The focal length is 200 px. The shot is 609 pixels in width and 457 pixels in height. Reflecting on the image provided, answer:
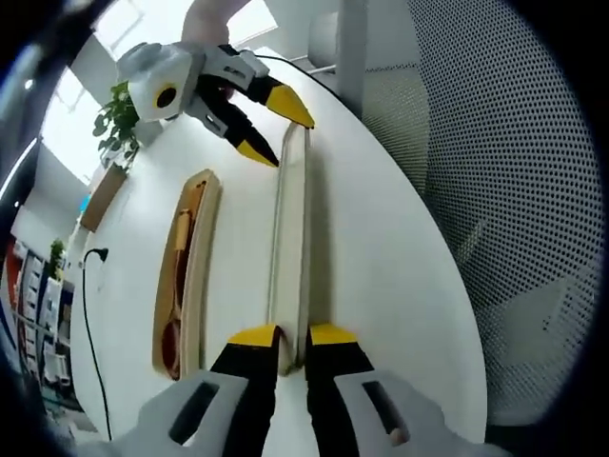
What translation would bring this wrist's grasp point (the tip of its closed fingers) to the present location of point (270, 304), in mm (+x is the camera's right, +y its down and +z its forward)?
(-17, 2, 12)

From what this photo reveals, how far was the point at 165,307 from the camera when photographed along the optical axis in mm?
161

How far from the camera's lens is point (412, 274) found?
0.118m

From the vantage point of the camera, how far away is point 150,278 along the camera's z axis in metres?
0.214

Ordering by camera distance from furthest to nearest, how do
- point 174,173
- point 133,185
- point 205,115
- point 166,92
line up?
point 133,185
point 174,173
point 205,115
point 166,92

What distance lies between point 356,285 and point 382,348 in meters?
0.048

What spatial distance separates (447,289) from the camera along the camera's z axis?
0.339 ft

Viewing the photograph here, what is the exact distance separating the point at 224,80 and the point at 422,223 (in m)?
0.221

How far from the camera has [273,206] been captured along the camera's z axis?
190mm

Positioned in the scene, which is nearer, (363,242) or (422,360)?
(422,360)

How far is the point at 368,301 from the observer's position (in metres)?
0.122

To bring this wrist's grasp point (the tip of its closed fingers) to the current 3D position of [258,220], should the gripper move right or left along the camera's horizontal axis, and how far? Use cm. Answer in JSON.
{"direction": "left", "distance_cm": 3.4}

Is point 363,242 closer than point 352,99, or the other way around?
point 363,242

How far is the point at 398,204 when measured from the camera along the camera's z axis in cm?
14.6

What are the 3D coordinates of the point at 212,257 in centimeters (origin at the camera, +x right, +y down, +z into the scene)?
(-8.4, 2.7, 18.7)

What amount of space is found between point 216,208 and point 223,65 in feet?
0.520

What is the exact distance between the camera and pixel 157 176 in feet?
1.230

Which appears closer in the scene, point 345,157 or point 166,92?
point 166,92

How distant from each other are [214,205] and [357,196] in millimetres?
156

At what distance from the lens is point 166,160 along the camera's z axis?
1.314ft

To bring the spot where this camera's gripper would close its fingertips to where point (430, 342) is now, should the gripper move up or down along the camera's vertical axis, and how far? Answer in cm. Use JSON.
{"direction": "down", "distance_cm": 2.1}

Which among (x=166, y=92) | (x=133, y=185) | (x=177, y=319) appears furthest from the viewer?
(x=133, y=185)

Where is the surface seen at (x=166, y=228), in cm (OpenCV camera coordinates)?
(-19.1, -0.3, 24.8)

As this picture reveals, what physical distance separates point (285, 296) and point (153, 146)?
82.3 centimetres

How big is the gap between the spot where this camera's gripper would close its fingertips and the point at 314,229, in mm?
66

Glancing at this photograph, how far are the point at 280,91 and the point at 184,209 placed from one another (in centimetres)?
17.0

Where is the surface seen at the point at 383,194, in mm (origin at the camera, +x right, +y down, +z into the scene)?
(71, -30, 154)
